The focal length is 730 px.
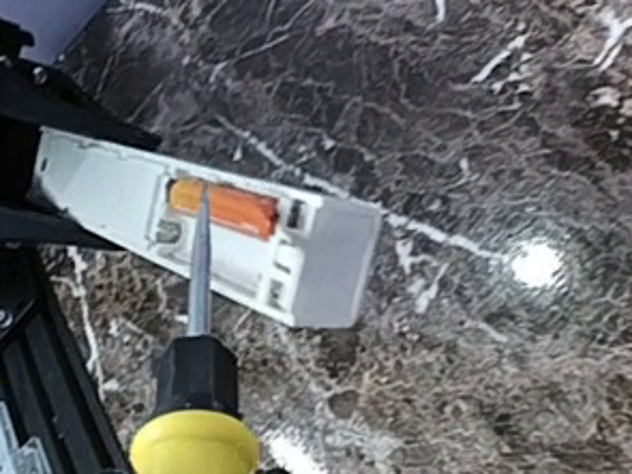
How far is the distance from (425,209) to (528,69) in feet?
0.31

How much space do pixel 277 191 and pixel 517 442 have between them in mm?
200

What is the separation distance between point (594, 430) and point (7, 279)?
450 mm

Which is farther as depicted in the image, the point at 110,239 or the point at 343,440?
the point at 343,440

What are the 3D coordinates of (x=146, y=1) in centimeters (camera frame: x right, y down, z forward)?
(-15.3, -21.5, 63.5)

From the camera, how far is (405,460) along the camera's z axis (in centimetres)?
33.5

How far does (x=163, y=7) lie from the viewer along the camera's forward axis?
0.61 m

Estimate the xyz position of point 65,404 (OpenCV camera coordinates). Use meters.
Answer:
(-0.165, 0.117, 0.469)

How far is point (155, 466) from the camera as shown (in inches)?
3.84

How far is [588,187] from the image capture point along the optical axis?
340 millimetres

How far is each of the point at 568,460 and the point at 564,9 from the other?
23.7 cm

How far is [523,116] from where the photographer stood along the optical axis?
375mm

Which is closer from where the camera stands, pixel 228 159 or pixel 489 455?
pixel 489 455

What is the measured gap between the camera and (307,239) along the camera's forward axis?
0.16 metres

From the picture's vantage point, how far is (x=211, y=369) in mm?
113

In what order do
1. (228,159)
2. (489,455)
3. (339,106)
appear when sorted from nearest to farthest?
(489,455)
(339,106)
(228,159)

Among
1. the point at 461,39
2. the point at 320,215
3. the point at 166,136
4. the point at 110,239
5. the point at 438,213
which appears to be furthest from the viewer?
the point at 166,136

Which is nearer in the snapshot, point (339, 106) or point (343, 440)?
point (343, 440)

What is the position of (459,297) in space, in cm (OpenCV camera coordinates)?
(7.0, 3.0, 35.5)

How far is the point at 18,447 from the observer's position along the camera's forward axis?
0.48 metres

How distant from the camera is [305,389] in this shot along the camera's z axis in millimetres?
380

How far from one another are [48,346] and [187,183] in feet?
1.19

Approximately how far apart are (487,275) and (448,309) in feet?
0.08
